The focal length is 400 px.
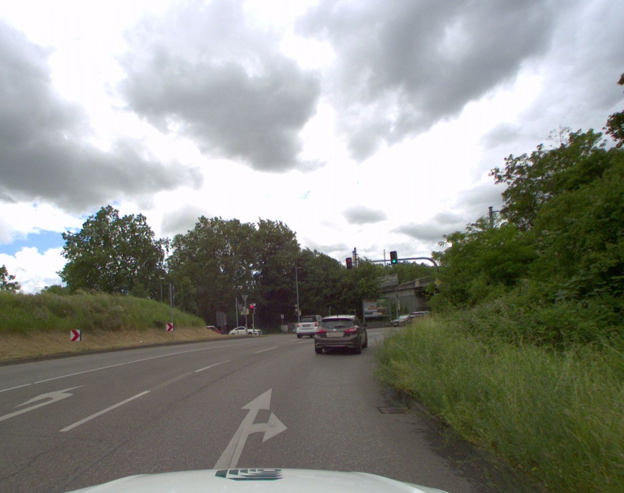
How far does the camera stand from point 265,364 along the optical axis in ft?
40.2

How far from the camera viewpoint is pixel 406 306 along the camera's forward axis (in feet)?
207

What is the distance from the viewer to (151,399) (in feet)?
22.2

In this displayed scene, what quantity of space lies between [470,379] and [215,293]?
2330 inches

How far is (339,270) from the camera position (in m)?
61.0

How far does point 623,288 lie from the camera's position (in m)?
11.3

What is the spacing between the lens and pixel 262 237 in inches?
2654

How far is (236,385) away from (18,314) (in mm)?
14701

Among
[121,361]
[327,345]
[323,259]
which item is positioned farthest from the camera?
[323,259]

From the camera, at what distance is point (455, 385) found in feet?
17.8

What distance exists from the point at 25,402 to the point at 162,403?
256 centimetres

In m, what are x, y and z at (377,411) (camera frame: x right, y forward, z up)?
(1.02, 6.44, -2.62)

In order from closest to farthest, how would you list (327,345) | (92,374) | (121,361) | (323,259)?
(92,374)
(121,361)
(327,345)
(323,259)

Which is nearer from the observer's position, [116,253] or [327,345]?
[327,345]

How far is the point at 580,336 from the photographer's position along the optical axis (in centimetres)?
888

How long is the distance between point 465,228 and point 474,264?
9.27 feet

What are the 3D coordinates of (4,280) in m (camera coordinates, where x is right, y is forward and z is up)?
(-29.08, 33.96, -2.82)

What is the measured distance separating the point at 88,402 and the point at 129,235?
164ft

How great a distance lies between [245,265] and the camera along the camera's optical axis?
63.3 m

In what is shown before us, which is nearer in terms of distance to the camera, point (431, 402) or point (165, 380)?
point (431, 402)

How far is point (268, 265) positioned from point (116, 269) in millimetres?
25066

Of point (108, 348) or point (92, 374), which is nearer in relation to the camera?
point (92, 374)

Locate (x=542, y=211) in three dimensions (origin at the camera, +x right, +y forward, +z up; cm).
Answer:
(639, 1319, 85)
